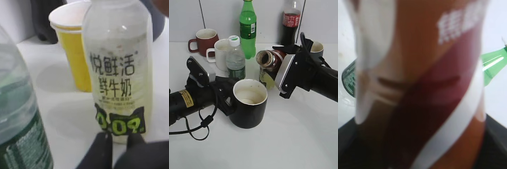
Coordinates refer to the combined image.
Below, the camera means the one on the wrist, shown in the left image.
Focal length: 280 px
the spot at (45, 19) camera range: 43.6 centimetres
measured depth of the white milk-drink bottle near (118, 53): 19.6 centimetres
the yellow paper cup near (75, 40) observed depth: 28.3 centimetres
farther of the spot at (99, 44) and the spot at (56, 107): The spot at (56, 107)
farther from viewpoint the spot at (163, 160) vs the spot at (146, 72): The spot at (146, 72)
